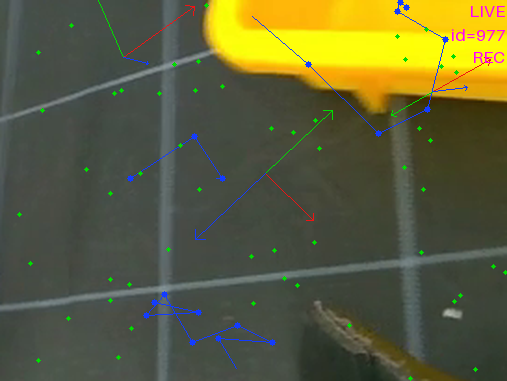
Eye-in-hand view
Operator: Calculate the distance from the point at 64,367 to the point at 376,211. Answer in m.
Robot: 0.16
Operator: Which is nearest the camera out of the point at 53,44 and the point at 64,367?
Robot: point at 64,367
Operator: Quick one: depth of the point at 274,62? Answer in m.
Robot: 0.25
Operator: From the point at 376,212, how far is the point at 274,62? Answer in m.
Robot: 0.07
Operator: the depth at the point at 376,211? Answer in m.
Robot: 0.28
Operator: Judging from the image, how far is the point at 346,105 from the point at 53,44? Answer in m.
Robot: 0.18
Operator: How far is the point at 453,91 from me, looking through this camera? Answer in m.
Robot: 0.26
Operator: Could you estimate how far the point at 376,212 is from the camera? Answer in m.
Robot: 0.28
